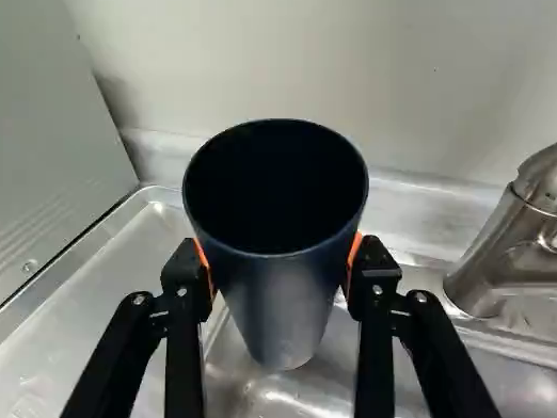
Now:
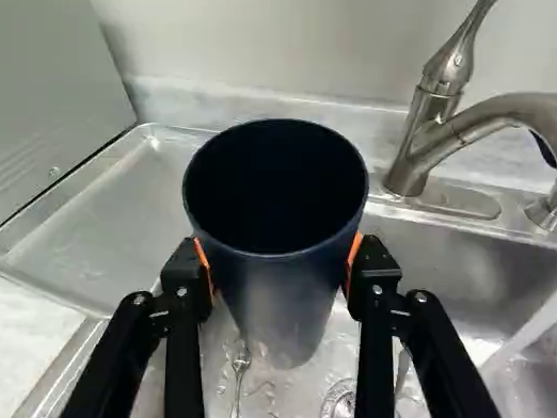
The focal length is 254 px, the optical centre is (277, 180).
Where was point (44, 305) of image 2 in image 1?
out of view
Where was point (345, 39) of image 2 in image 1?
[393, 107]
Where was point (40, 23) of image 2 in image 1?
[14, 94]
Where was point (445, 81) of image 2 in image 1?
[554, 195]
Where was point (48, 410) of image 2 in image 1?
out of view
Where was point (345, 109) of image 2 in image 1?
[389, 186]
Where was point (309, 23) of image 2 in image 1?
[350, 88]
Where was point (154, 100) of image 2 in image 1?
[158, 161]
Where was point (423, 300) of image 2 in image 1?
on the gripper
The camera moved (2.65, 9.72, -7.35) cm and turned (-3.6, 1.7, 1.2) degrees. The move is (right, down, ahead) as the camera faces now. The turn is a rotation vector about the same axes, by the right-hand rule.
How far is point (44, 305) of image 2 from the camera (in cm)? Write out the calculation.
Match in image 1: out of view, so can't triangulate
Depth ≈ 26.0 cm
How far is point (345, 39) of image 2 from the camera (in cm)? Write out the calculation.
Match in image 1: (393, 107)
Lens distortion: small
Corrected for the turn = (393, 107) rotated by (3.6, -1.7, -1.2) degrees = (385, 88)
Disparity in y = 88 − 39 = 49 px
Pixels from centre = 88 − 180 = -92 px
Depth = (focal length × move down − pixels from centre × move ahead) / disparity = (254 × 9.72 − (-92) × (-7.35)) / 49 = (2468.88 − 676.2) / 49 = 1792.68 / 49 = 36.6 cm
